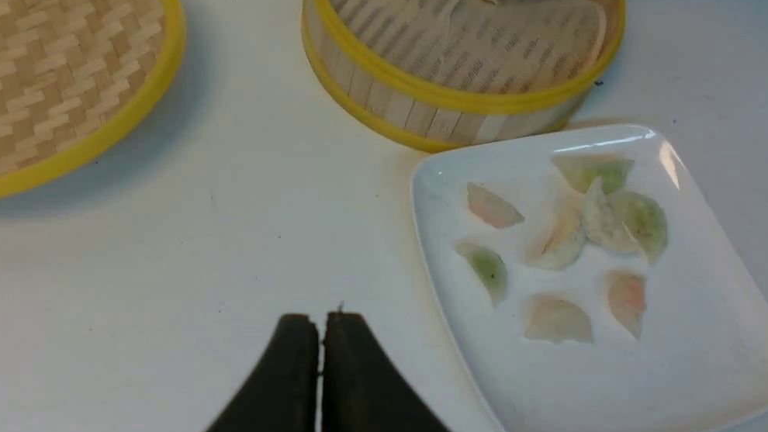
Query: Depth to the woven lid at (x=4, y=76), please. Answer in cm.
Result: 54.1 cm.
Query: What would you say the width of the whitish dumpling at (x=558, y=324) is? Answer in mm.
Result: 30 mm.
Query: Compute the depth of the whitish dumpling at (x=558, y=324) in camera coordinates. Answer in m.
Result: 0.496 m.
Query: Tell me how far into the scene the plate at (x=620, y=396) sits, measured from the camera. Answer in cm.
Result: 47.6 cm.
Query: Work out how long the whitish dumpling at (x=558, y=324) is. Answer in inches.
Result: 1.7 in.
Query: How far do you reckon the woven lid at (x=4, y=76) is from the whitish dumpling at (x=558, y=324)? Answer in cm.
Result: 45.1 cm.
